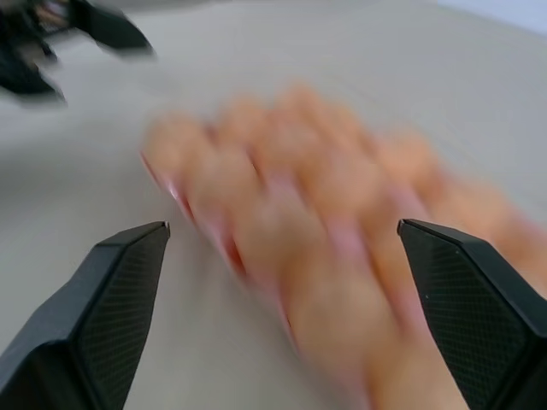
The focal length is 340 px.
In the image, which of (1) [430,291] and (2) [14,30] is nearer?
(1) [430,291]

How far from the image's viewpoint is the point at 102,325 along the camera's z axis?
0.061m

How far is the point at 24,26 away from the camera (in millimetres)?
199

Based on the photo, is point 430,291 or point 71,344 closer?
point 71,344

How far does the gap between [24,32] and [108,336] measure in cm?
22.1

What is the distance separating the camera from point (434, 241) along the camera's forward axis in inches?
3.30

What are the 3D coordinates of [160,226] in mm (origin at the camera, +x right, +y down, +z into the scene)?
(-31, 6, 98)

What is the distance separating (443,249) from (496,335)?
22 mm

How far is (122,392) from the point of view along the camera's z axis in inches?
2.76

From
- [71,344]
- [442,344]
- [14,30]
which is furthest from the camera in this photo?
[14,30]

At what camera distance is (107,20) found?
24.0 centimetres

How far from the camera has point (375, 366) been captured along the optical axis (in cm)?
12.7

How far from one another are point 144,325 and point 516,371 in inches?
3.07

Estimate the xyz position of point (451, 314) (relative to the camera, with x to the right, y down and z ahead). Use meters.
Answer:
(0.041, 0.025, 0.075)

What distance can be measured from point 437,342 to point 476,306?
0.064ft

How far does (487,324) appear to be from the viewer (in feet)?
0.208

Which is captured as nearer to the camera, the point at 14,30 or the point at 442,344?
the point at 442,344

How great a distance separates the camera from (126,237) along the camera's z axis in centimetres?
7.9

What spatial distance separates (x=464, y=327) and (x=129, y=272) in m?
0.073

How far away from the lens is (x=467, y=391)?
6.9cm

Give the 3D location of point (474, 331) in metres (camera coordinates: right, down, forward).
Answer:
(0.041, 0.026, 0.067)

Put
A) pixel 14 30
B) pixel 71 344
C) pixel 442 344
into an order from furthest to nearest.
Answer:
pixel 14 30 > pixel 442 344 > pixel 71 344
